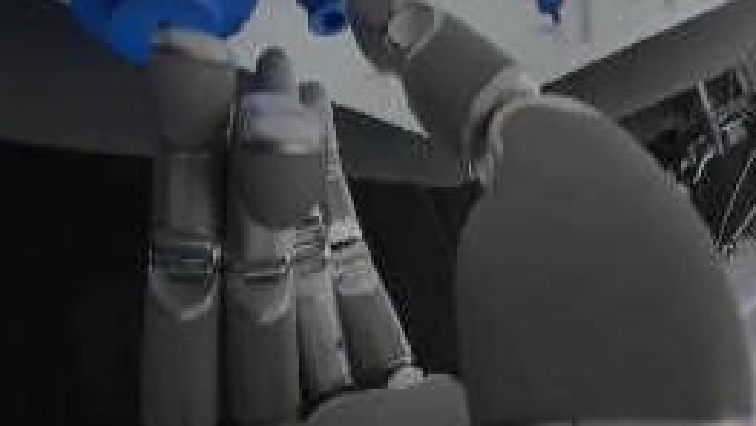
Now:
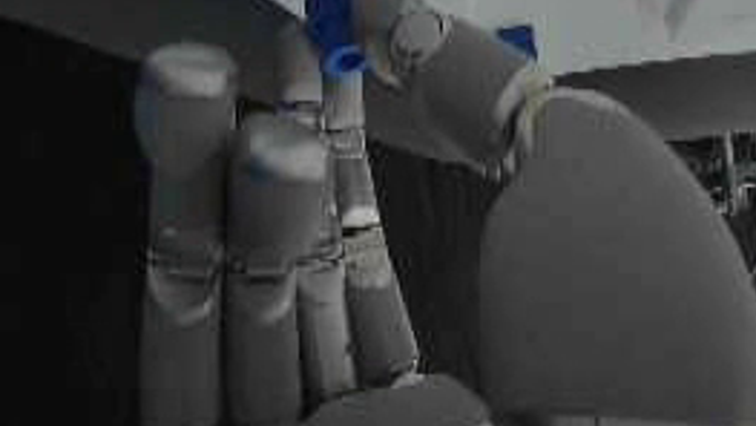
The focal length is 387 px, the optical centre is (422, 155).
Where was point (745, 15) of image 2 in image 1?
[634, 21]
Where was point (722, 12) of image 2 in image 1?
[617, 26]
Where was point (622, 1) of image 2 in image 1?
[549, 43]
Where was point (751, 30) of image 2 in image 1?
[646, 24]
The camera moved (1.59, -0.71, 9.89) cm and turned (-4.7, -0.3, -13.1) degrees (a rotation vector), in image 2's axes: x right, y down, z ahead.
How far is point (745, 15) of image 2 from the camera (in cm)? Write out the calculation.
Same point in image 1: (634, 21)
Lens distortion: too large to triangulate
Estimated depth ≈ 14.0 cm
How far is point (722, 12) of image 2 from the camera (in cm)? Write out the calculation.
Same point in image 1: (617, 26)
Lens distortion: too large to triangulate
Estimated depth ≈ 14.1 cm
